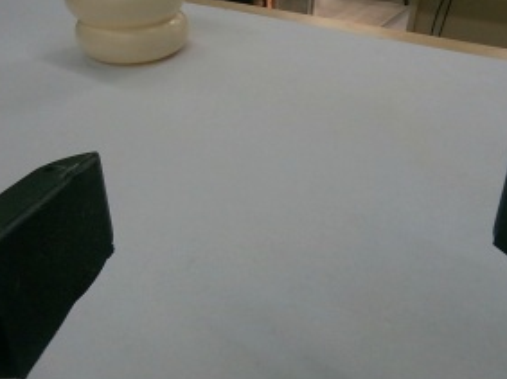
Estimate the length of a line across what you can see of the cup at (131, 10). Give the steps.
Actual size ≈ 9.3 cm
Opposite edges: (71, 10), (182, 10)
Size in the image = 182 - 71 = 111 px
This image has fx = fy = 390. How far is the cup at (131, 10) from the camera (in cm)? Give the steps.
Distance = focal length × actual size / size in the image = 390 × 9.3 / 111 = 32.7 cm
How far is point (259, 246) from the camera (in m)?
0.180
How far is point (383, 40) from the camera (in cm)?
40.5
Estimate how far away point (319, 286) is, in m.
0.162
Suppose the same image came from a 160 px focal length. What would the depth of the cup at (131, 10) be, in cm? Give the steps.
Distance = focal length × actual size / size in the image = 160 × 9.3 / 111 = 13.4 cm
